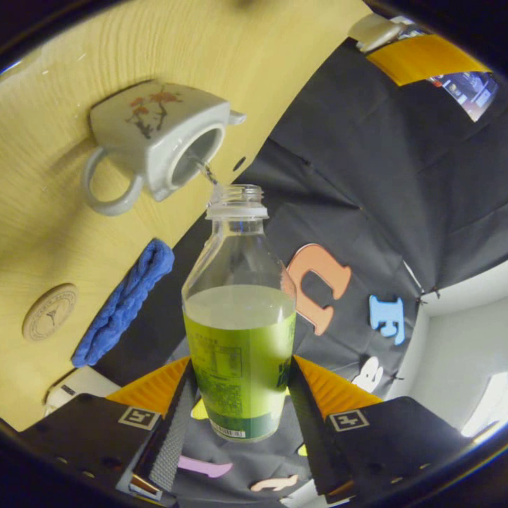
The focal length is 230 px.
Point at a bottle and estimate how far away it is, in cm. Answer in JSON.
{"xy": [237, 288], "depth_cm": 9.9}
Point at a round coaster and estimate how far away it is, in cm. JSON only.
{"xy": [58, 307], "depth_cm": 18.9}
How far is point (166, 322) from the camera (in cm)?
55.5
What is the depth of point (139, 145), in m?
0.08
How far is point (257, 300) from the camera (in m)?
0.10
